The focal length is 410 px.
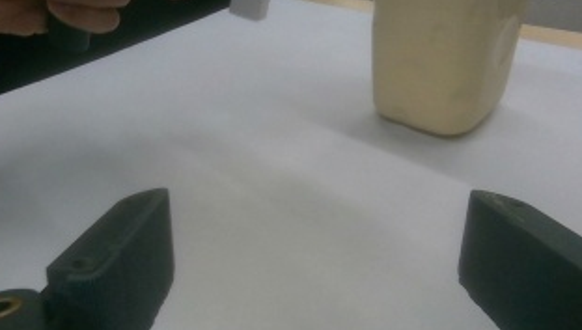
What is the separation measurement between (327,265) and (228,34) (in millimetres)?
401

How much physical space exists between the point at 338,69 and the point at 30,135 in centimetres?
31.0

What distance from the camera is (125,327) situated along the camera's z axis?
7.1 centimetres

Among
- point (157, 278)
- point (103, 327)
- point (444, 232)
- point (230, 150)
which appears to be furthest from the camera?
point (230, 150)

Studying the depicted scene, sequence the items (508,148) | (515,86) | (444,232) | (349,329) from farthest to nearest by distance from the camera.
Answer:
(515,86) > (508,148) > (444,232) > (349,329)

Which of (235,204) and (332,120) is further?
(332,120)

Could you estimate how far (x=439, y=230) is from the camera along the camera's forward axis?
0.238 meters

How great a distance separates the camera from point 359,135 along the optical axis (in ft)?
1.065

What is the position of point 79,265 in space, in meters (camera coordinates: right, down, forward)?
(-0.035, 0.017, 0.066)

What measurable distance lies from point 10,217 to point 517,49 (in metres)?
0.475

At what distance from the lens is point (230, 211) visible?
270mm

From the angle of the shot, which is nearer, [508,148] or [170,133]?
[508,148]

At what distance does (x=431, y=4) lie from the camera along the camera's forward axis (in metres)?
0.255

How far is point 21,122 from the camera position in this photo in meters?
0.409

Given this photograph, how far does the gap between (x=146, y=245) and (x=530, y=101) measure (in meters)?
0.347

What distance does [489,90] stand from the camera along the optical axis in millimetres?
290

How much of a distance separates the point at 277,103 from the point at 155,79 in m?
0.163

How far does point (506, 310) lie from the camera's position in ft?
0.279

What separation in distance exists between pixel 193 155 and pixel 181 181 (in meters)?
0.033

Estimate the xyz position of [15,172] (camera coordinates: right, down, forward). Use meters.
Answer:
(-0.234, 0.006, 0.336)

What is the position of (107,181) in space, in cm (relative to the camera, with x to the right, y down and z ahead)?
(-14.3, 1.3, 31.1)

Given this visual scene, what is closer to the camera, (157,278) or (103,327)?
(103,327)

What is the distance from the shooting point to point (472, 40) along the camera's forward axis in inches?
10.01
